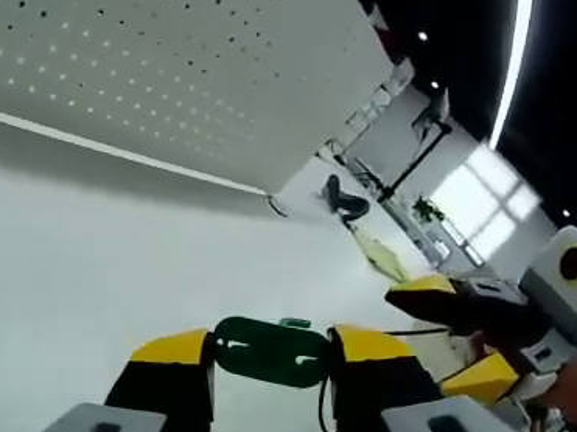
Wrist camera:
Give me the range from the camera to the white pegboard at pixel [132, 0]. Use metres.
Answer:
About 0.240 metres
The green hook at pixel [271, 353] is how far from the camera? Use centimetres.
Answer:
About 11.1 centimetres
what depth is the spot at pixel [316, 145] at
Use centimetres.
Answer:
About 64.9 centimetres
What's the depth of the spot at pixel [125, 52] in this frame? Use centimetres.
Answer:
About 28.2 centimetres
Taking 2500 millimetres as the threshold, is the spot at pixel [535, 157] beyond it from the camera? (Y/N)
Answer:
Y
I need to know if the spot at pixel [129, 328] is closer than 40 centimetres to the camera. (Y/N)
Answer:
Y
